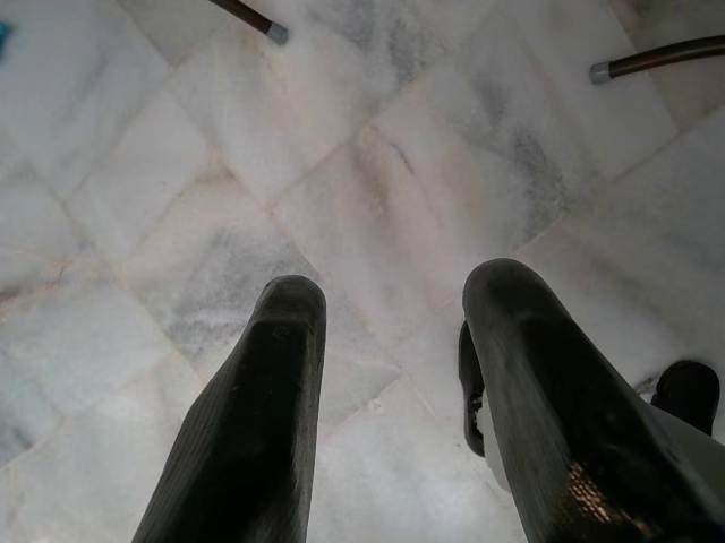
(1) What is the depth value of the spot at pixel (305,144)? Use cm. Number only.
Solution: 68.7
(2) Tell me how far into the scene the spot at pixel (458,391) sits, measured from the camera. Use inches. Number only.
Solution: 26.0
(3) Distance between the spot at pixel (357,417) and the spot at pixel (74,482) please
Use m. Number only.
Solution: 0.478
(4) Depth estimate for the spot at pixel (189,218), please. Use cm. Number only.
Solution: 71.1
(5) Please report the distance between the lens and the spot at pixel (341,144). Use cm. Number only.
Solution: 68.1
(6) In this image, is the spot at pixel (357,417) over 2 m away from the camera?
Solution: No.
